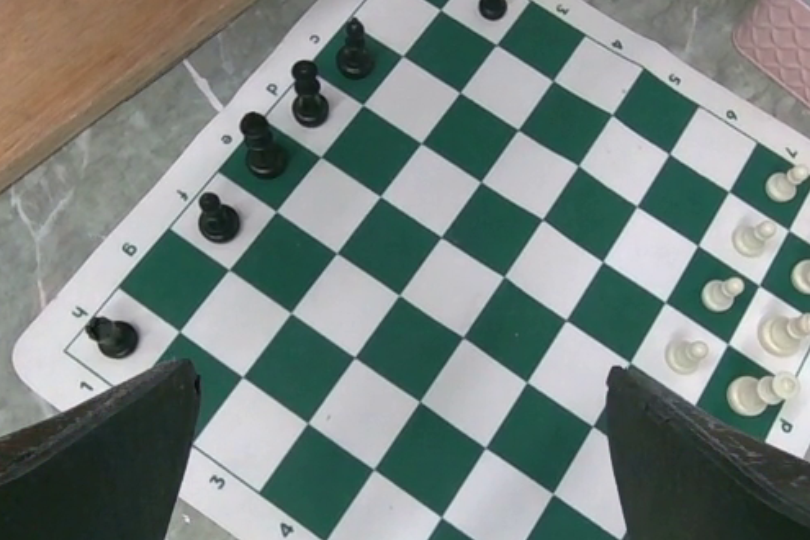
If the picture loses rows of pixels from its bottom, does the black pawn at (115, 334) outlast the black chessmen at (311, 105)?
no
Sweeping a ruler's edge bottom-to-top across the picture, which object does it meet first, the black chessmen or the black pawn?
the black pawn
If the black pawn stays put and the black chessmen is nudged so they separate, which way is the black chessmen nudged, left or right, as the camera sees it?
right
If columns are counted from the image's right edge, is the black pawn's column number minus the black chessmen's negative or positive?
positive
